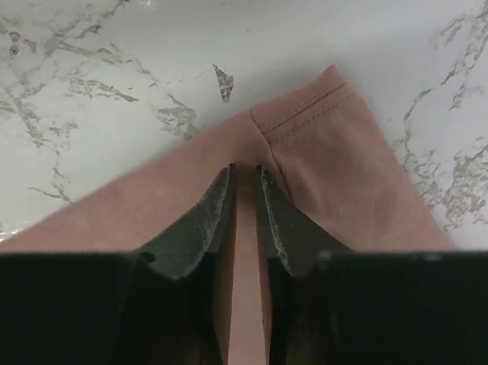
Prompt: how much distance between gripper fingers and the pink cloth located at (314,136)
(A) 0.03 m (B) 0.02 m
Response: (A)

